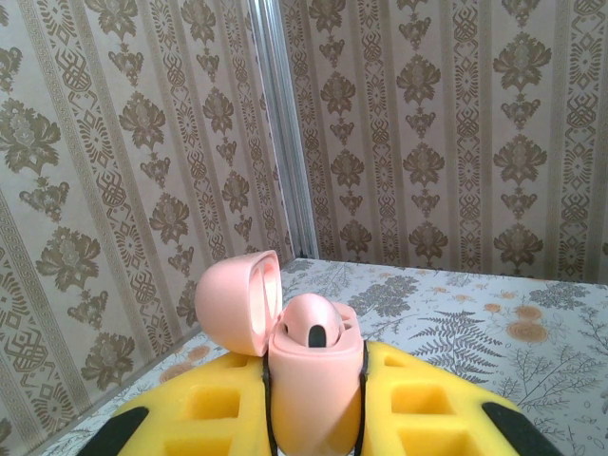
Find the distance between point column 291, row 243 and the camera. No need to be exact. 0.78 metres
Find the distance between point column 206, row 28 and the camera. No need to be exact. 0.57 metres
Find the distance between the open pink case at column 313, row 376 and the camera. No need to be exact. 0.07 metres
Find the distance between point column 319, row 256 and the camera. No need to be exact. 0.80 metres
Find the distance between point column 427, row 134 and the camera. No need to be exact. 0.60 metres
